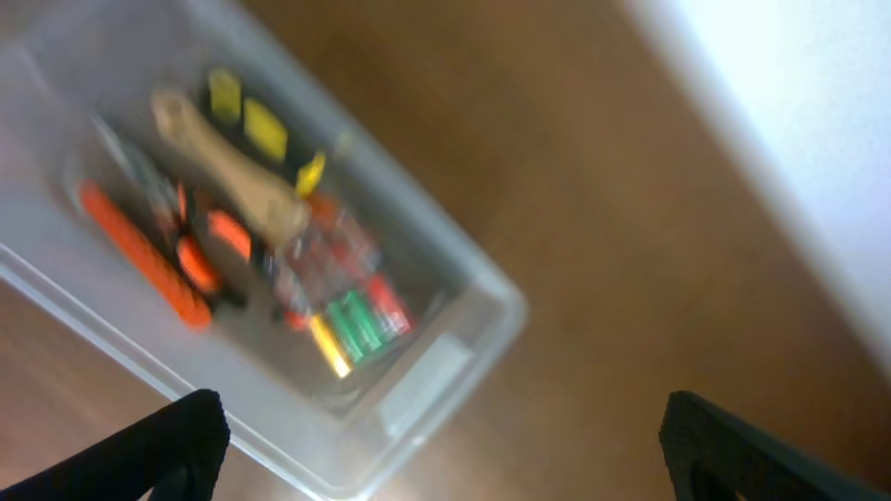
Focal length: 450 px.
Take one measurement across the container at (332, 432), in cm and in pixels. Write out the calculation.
Real size ≈ 26.1 cm
Opposite edges: (93, 342), (335, 101)
Apparent size = √((335 - 93)² + (342 - 101)²) = 342 px
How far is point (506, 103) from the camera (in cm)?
41.0
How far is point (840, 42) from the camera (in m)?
0.334
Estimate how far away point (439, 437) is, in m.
0.410
